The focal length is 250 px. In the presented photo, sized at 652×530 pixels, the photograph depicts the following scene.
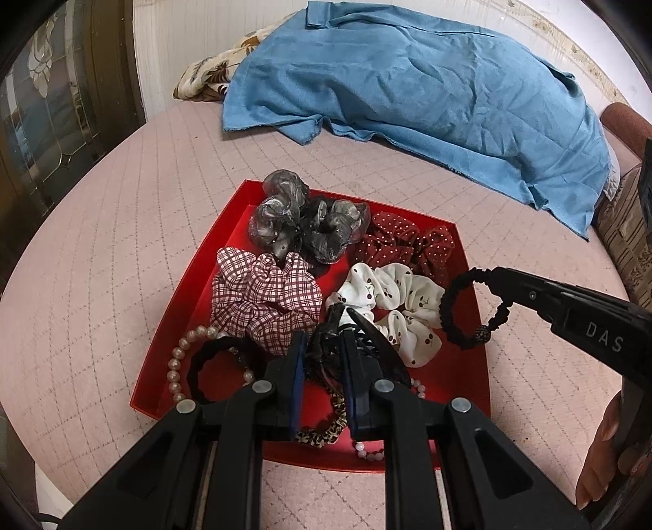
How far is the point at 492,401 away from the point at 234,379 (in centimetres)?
21.5

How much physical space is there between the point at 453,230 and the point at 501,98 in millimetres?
378

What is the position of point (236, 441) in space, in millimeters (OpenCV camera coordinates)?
(-23, 45, 54)

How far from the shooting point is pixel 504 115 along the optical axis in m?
0.33

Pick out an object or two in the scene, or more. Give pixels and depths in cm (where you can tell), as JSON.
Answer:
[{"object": "grey scrunchie", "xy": [301, 219], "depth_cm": 20.1}, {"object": "blue cloth", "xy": [407, 82], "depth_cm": 34.9}, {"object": "black hair tie", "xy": [457, 301]}, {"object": "checked scrunchie", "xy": [260, 297], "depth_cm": 16.4}, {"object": "red tray", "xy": [469, 383], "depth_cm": 15.9}, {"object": "white cherry scrunchie", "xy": [391, 297], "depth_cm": 18.1}]

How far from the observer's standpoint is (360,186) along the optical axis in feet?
1.06

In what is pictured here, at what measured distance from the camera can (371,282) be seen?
0.606 ft

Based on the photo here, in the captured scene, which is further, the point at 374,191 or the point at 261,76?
the point at 261,76

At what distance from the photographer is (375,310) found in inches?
7.45

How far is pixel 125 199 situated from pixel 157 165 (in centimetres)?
9.1

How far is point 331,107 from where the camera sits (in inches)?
16.03

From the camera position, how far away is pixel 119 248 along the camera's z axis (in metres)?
0.22

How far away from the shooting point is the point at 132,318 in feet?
0.56

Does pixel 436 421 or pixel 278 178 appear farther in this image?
pixel 278 178

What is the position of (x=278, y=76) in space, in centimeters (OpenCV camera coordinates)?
(-8.8, -38.6, 37.2)

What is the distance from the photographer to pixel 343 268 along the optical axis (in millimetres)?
225

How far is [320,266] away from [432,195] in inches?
9.43

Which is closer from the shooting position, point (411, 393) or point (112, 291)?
point (411, 393)
